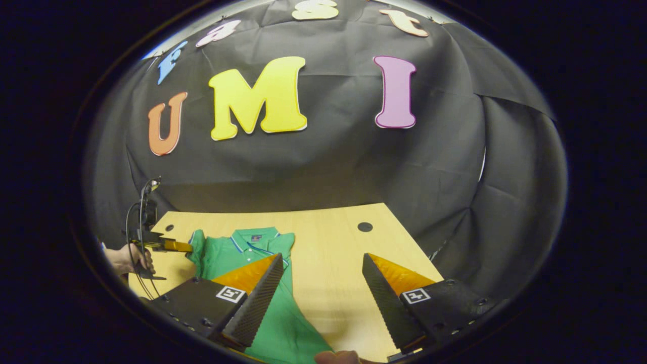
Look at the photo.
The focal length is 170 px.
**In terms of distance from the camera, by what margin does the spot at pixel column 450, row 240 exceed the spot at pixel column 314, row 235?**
8.4 cm

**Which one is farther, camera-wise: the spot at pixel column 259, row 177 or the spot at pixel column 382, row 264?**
The spot at pixel column 259, row 177

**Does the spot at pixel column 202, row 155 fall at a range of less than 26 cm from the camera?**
No

